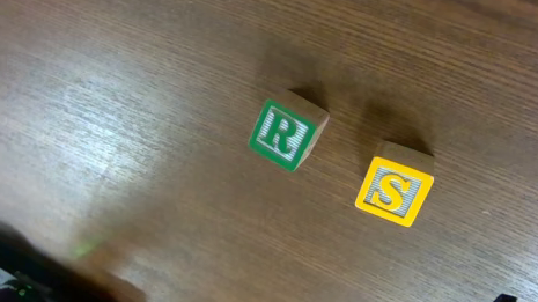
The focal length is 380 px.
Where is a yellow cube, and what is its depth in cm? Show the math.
Position in the image: (398, 181)
Endpoints: (384, 217), (410, 149)
Size in the image = √((410 − 384)² + (217 − 149)²) = 73 px
Physical size ≈ 3.9 cm
Distance from the camera = focal length × physical size ÷ size in the image = 380 × 3.9 ÷ 73 = 20.3 cm
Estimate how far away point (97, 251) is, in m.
0.348
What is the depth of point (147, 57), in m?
0.243
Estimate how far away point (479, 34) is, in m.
0.172
